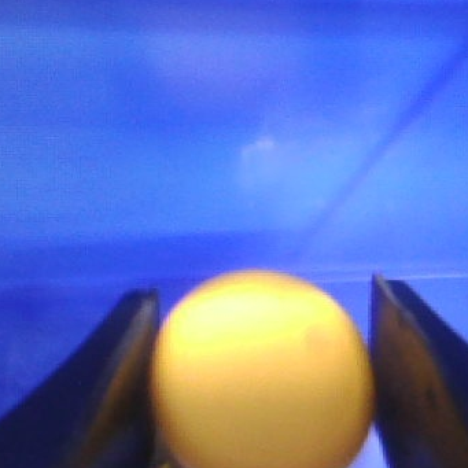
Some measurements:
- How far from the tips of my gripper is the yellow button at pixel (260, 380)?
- 0.013 meters.
